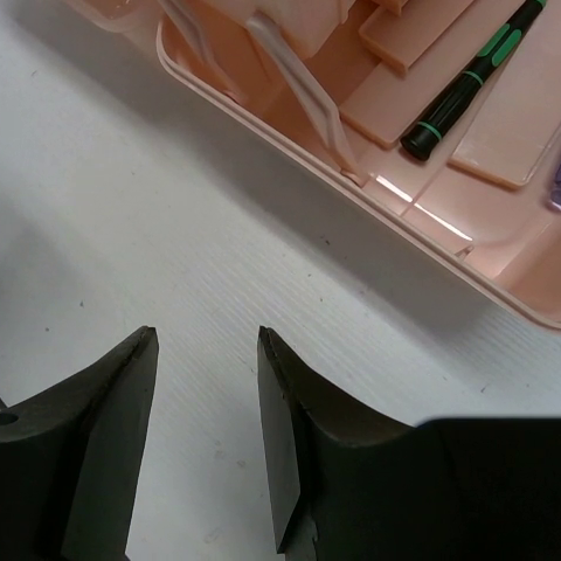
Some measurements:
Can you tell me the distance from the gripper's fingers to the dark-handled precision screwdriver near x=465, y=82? About 21.7 cm.
